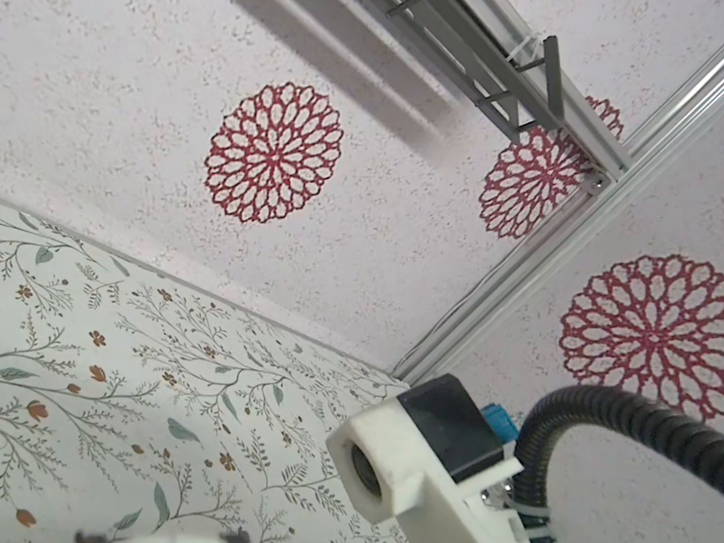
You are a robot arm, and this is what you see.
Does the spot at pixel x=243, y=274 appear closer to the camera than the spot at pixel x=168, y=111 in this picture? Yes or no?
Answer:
no
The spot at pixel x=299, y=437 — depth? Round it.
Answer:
In camera coordinates, the spot at pixel x=299, y=437 has a depth of 0.58 m.
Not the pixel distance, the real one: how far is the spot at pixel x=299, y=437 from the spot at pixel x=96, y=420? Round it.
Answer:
The straight-line distance between the spot at pixel x=299, y=437 and the spot at pixel x=96, y=420 is 0.25 m.
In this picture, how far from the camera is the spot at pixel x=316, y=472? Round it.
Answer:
Looking through the camera, the spot at pixel x=316, y=472 is about 0.56 m away.
